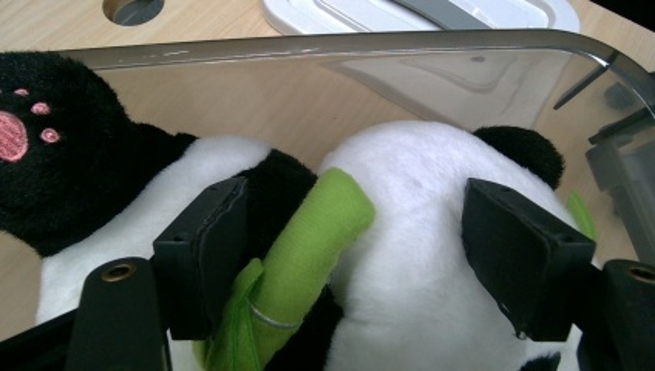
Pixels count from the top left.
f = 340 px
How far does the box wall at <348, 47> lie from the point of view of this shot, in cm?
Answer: 11.5 centimeters
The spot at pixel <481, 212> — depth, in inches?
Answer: 3.5 inches
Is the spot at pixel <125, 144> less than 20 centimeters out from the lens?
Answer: Yes
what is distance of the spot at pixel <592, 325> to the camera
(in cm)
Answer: 6.4 centimeters
